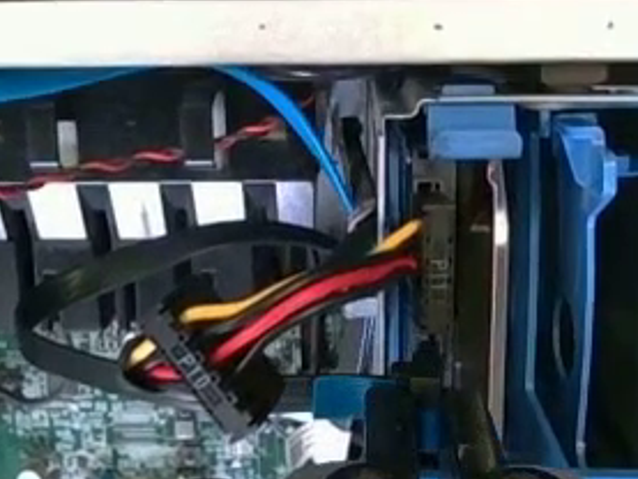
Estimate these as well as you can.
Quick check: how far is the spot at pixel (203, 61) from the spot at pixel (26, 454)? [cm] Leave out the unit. 23.8
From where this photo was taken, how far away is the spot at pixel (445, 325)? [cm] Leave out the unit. 17.4
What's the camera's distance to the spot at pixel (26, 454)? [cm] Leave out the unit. 34.1
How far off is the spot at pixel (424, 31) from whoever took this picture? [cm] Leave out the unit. 14.4
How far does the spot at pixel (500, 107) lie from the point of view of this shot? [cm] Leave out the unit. 16.3
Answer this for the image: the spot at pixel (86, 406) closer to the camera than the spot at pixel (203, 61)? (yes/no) no
